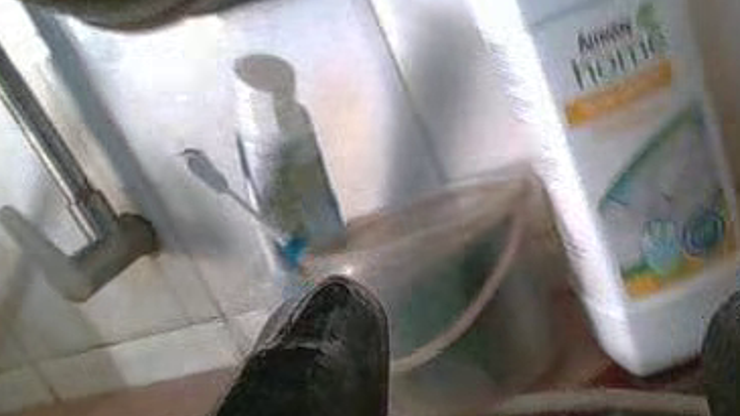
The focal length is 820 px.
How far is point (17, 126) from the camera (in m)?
0.512
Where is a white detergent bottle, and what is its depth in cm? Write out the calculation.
Location: (609, 183)
Edges: (533, 156), (709, 87)
Size in the image = sqrt((709 - 533)**2 + (156 - 87)**2) = 189 px
True size ~ 7.4 cm
Distance from the camera = focal length * true size / size in the image = 820 * 7.4 / 189 = 32.1 cm
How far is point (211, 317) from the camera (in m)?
0.551
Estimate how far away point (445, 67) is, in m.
0.420
